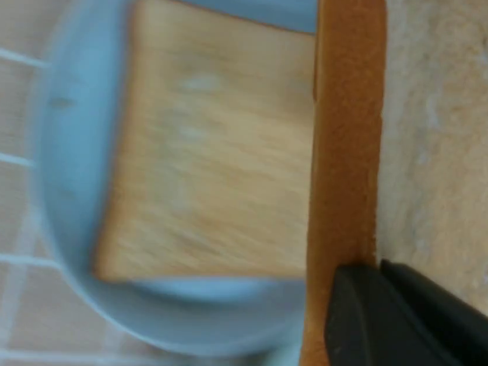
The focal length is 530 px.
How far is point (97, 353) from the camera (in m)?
0.226
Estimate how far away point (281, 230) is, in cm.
23.5
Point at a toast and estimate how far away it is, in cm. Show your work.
Location: (209, 200)
Edge pixels: (198, 275), (235, 17)
Size in pixels = √((235 − 198)² + (275 − 17)²) = 261 px
Real size ≈ 10.8 cm
Depth = focal length × real size / size in pixels = 530 × 10.8 / 261 = 21.9 cm
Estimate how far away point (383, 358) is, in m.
0.084
